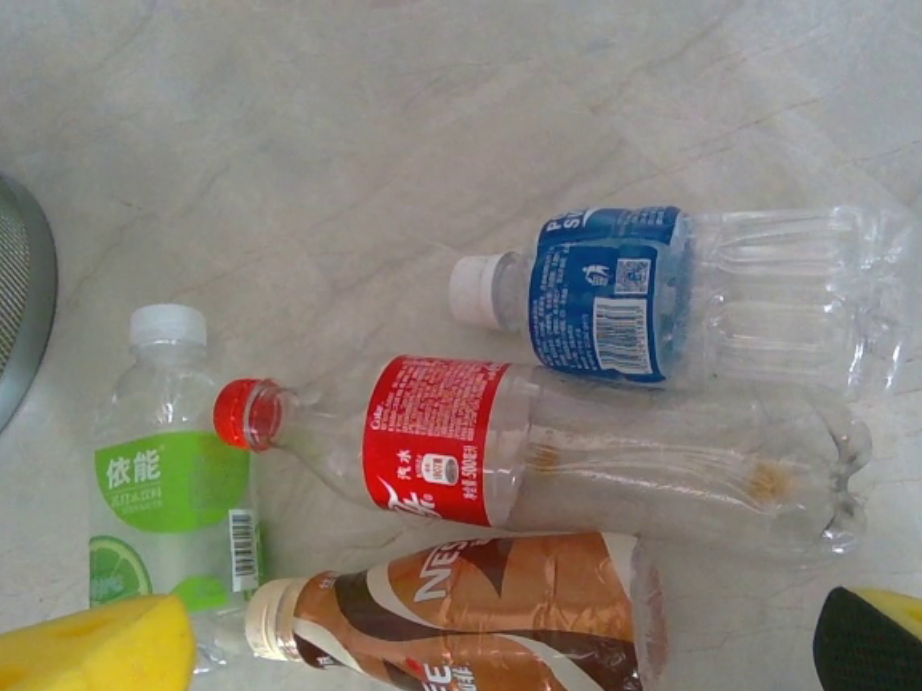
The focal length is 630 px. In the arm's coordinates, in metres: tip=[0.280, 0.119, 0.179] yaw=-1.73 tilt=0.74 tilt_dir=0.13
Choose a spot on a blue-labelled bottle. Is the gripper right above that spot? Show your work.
Blue-labelled bottle: at (659, 295)
Going straight down, the gripper lands at: (592, 582)
Error right in the picture ≈ 0.026 m
Error up in the picture ≈ 0.089 m
Picture right, in the arm's axes = (cos(yaw), sin(yaw)) = (cos(-1.73), sin(-1.73)) = (-0.159, -0.987)
Picture up, in the arm's axes = (-sin(yaw), cos(yaw)) = (0.987, -0.159)
Move = error right × picture right + error up × picture up = 0.026 × (-0.159, -0.987) + 0.089 × (0.987, -0.159) = (0.084, -0.040) m
New position = tip + move = (0.280, 0.119) + (0.084, -0.040) = (0.364, 0.079) m
Distance to move = √(0.084² + (-0.040)²) = 0.093 m
Lined up (within 0.02 m)? 0.093 ≥ 0.02, so no
